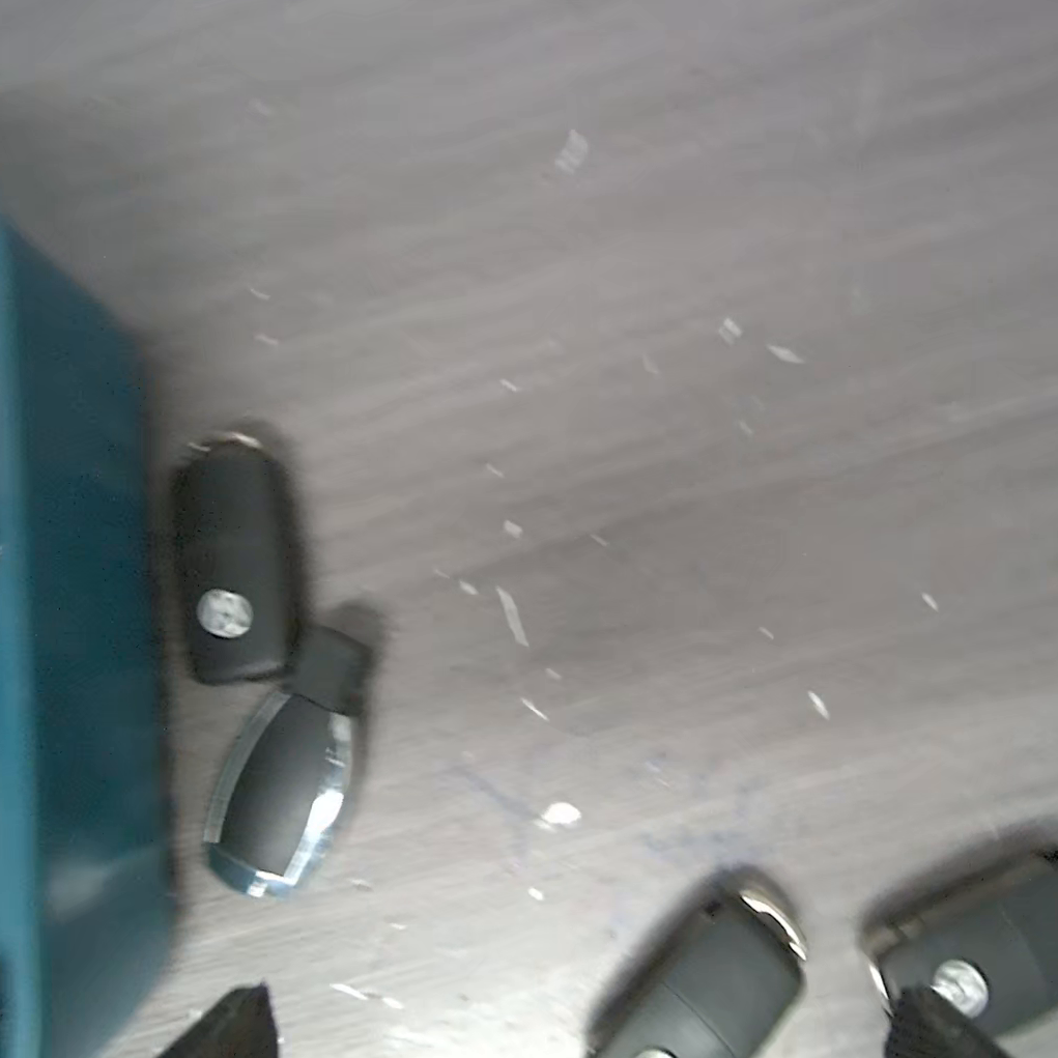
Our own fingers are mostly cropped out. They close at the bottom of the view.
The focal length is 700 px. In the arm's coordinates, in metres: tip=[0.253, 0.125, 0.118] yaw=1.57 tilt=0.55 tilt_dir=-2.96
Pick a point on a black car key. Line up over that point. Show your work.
Black car key: at (705, 1004)
Where the gripper would land: (649, 840)
Gap right in the picture ~ 0.016 m
Gap up in the picture ~ -0.036 m
Picture right, in the arm's axes = (cos(yaw), sin(yaw)) = (cos(1.57), sin(1.57)) = (0.001, 1.000)
Picture up, in the arm's axes = (-sin(yaw), cos(yaw)) = (-1.000, 0.001)
Move = gap right * picture right + gap up * picture up = 0.016 * (0.001, 1.000) + (-0.036) * (-1.000, 0.001) = (0.036, 0.016) m
New position = tip + move = (0.253, 0.125) + (0.036, 0.016) = (0.289, 0.141) m
Length of the move = sqrt(0.036**2 + 0.016**2) = 0.039 m
Lined up before moving (within 0.02 m)? 0.039 >= 0.02, so no
